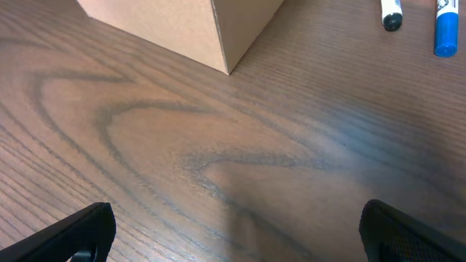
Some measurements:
Give the vertical distance between the gripper's pointing direction and the box at 203,17 in the hand-mounted camera view. (in centimeters) Tell me briefly.
Approximately 6.3 centimeters up.

Is the box at 203,17 beyond where the jaws end up after a 7 centimeters advance along their pointing direction? (yes/no)
Yes.

Report the distance the blue marker at 446,29 lies ahead of the fingertips along the gripper's heading. (in centimeters) Tell me briefly.
Around 16.0 centimeters to go.

To get my fingers lined up with the blue marker at 446,29, which way and how far do I move sideways? (in centimeters) Tell me briefly.
Around 17.6 centimeters to the right.

How far laterally do the gripper fingers have to travel to be aligned with the box at 203,17? (in centimeters) Tell me briefly.
Roughly 2.4 centimeters to the left.

